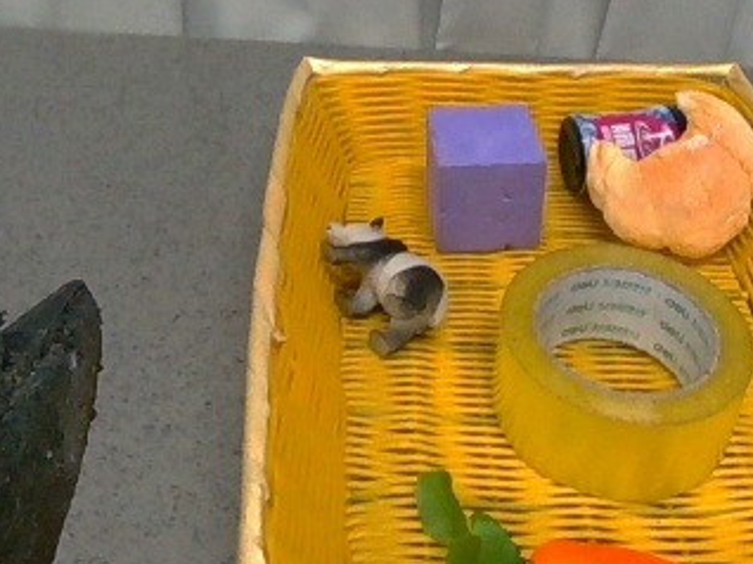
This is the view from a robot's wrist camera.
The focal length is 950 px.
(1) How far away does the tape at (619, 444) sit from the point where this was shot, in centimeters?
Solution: Estimated at 37.6 cm.
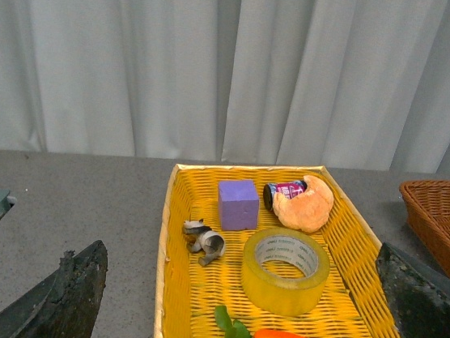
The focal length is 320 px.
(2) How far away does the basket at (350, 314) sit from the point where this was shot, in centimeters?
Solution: Estimated at 39.9 cm.
